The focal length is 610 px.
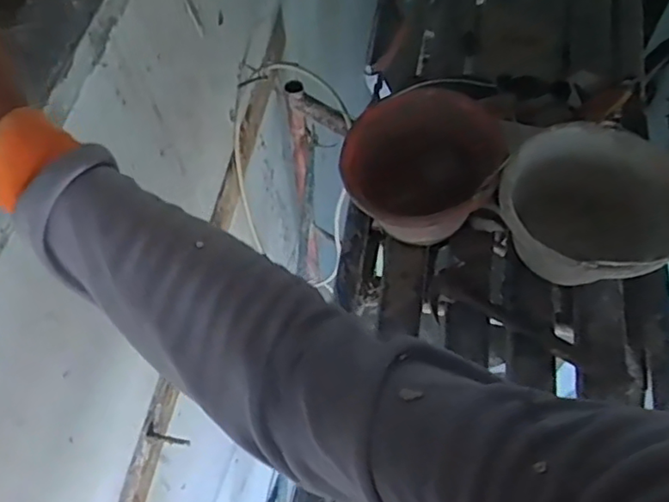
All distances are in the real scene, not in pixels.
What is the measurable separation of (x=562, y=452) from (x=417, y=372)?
0.265 ft

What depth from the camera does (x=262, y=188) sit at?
4.792 feet

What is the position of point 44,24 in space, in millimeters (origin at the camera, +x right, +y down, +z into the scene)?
(-282, -220, 591)

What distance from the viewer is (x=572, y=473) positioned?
0.233m

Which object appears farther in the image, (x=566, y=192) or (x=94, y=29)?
(x=566, y=192)

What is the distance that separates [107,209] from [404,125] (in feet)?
2.067

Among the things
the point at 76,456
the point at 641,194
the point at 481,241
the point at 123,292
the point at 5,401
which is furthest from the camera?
the point at 481,241

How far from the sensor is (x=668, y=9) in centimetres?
143.3

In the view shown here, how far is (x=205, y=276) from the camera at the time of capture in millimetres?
340

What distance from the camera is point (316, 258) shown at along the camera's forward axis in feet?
5.825

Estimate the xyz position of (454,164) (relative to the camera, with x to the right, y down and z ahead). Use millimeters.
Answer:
(195, -141, 988)

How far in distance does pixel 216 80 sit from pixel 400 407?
0.882m

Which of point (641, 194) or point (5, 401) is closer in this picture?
point (5, 401)

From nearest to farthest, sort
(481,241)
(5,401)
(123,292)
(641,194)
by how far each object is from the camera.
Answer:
(123,292), (5,401), (641,194), (481,241)

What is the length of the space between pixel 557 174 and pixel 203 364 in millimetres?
838

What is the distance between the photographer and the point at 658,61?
4.739 feet

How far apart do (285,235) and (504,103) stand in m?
0.877

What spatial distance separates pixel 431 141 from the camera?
95.8 cm

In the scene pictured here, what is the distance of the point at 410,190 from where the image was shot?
964mm

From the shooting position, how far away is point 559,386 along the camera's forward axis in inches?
35.29

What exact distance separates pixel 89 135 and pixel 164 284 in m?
0.414

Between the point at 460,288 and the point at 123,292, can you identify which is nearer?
the point at 123,292

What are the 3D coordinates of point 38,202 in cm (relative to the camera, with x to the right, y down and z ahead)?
(-17.6, -2.9, 36.1)
